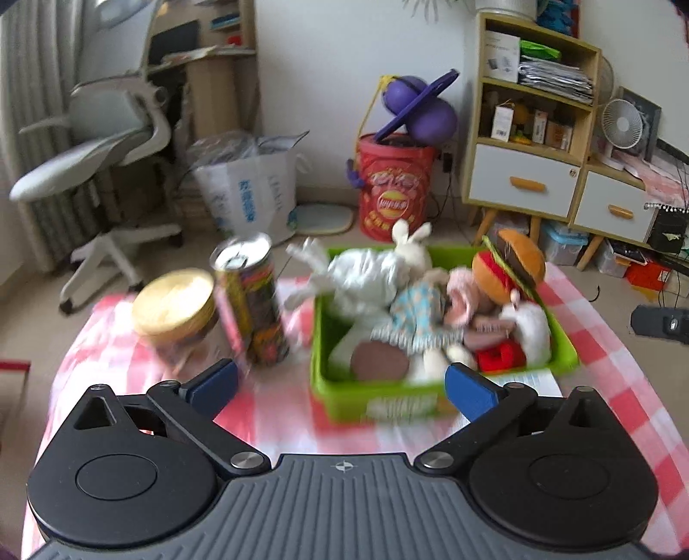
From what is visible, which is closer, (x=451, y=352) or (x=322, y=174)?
(x=451, y=352)

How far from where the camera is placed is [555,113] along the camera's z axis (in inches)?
32.20

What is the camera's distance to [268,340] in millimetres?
311

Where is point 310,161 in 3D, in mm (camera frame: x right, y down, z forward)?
(-133, -530, 1239)

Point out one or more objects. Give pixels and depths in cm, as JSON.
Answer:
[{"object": "white cloth toy", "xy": [366, 275], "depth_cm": 30.6}, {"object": "tall printed drink can", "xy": [249, 301], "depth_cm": 27.5}, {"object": "cream plush rabbit", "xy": [409, 245], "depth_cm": 35.5}, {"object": "bright green plastic bin", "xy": [430, 405], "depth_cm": 25.9}, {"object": "gold-lidded round tin", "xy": [174, 306], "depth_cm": 24.6}]

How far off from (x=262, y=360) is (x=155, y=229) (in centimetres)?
101.7

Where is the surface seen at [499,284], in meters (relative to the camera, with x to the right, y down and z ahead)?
(0.155, -0.007, 0.294)

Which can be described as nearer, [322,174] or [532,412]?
[532,412]

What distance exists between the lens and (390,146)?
3.010 feet

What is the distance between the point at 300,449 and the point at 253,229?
897 mm

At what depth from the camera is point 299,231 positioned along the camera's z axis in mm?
1164

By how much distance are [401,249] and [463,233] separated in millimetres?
873

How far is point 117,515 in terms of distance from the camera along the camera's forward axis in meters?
0.04

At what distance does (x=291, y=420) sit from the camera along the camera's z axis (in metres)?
0.28

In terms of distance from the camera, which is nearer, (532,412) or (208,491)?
(208,491)

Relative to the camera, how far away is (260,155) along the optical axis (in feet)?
3.19

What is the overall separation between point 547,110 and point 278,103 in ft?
3.32

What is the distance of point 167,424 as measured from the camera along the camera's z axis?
2.98 inches
